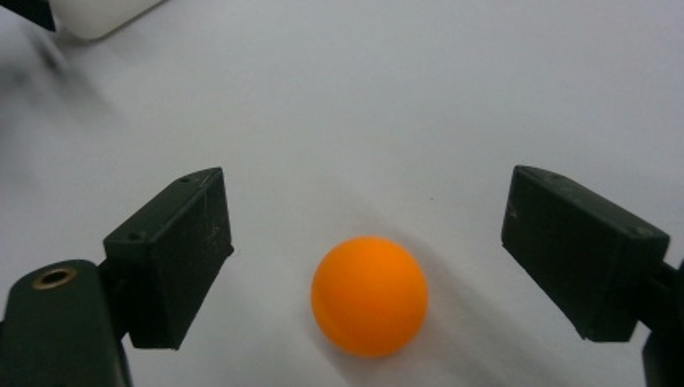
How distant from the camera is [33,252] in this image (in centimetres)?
18.8

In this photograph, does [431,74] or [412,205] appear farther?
[431,74]

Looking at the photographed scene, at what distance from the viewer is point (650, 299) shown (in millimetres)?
66

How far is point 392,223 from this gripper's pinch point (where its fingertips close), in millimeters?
44

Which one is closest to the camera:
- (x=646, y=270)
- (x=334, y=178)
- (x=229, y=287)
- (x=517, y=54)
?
(x=646, y=270)

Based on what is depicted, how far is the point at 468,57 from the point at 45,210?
262 millimetres

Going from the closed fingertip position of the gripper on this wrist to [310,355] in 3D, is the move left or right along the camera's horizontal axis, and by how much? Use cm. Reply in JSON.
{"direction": "left", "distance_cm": 2.0}

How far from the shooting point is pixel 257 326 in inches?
5.55

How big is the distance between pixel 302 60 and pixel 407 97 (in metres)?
0.081

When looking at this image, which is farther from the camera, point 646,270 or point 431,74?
point 431,74

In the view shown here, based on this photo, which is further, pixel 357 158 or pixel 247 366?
pixel 357 158

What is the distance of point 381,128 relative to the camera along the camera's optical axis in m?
0.185

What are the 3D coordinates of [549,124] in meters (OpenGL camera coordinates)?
(0.099, 0.033, -0.166)

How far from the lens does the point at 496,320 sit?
0.125 metres

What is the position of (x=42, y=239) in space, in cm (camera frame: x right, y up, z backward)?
(-16.5, -2.5, -19.2)

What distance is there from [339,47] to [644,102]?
0.167 meters

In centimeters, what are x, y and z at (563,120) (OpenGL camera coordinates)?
(10.6, 3.5, -16.6)

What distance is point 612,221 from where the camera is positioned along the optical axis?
0.068 meters

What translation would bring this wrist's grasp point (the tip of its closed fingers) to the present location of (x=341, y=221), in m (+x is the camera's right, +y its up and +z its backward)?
(-0.009, -0.004, -0.047)

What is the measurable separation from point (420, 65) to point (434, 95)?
0.091ft

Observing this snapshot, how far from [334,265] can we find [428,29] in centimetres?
17.8

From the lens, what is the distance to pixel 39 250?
0.187 metres

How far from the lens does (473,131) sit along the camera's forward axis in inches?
6.79

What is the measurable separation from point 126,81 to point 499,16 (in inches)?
10.47

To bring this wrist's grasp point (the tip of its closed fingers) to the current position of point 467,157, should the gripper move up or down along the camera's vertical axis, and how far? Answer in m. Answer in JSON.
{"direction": "up", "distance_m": 0.026}

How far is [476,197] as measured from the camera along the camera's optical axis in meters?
0.153

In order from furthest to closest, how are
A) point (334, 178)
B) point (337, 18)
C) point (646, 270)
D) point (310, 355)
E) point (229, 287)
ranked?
1. point (337, 18)
2. point (334, 178)
3. point (229, 287)
4. point (310, 355)
5. point (646, 270)
